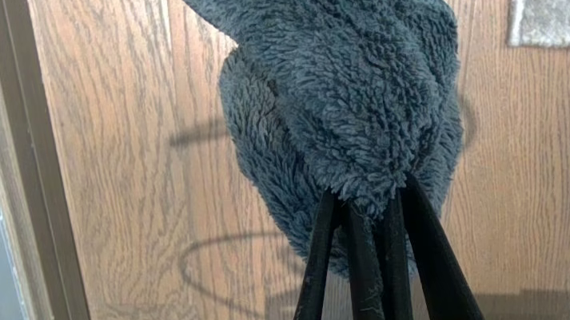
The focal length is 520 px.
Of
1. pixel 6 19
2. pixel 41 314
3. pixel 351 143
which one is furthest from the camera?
pixel 41 314

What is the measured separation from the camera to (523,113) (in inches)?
17.97

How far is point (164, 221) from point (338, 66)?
0.425m

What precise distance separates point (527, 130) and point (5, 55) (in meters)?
0.437

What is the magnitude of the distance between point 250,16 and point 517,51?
0.383 metres

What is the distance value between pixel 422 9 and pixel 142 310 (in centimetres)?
50.0

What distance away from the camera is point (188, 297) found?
0.544 m

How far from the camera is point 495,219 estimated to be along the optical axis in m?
0.490

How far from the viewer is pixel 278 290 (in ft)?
1.756

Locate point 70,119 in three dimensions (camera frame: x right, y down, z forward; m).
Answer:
(-0.190, -0.035, 0.488)

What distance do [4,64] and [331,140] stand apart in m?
0.385

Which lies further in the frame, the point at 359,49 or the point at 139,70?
the point at 139,70

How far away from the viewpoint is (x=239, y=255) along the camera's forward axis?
0.523m

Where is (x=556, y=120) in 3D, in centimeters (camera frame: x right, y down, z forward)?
(24.4, -3.6, 45.5)

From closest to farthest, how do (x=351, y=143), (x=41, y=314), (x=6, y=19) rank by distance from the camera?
(x=351, y=143)
(x=6, y=19)
(x=41, y=314)

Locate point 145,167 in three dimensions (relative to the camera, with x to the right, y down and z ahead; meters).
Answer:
(-0.129, 0.008, 0.500)

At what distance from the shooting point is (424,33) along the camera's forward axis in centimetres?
13.0

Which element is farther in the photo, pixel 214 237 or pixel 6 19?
pixel 214 237

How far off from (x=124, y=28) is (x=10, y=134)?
0.410 feet

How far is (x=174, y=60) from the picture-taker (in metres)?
0.466

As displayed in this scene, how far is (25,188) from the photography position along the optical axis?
1.482 feet

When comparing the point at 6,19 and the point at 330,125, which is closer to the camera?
the point at 330,125

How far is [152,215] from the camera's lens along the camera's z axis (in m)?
0.515
